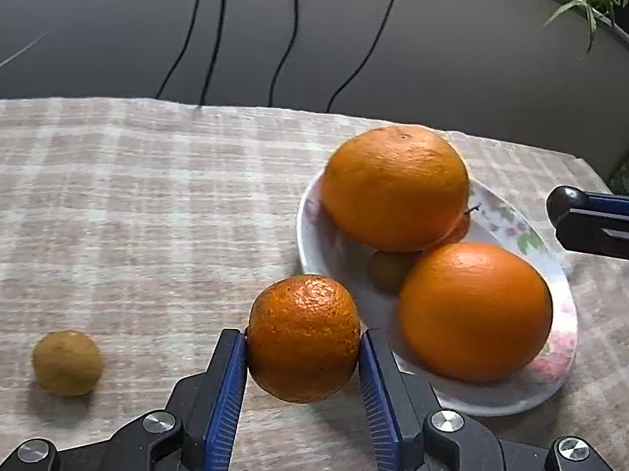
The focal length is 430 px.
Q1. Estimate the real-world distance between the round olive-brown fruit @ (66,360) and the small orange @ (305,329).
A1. roughly 96 mm

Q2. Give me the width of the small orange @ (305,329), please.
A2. roughly 31 mm

